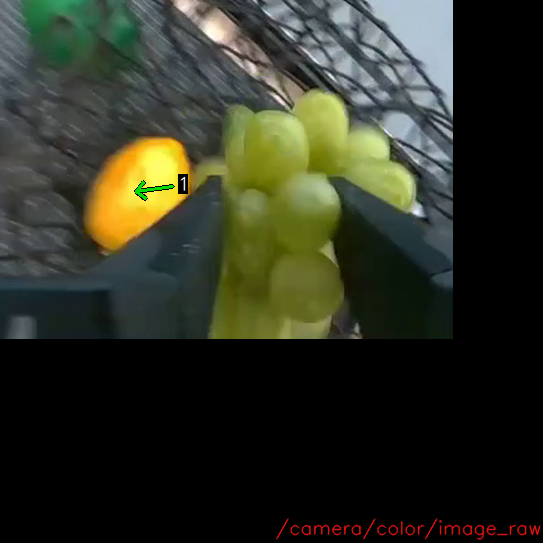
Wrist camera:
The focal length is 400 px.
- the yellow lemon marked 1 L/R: Left
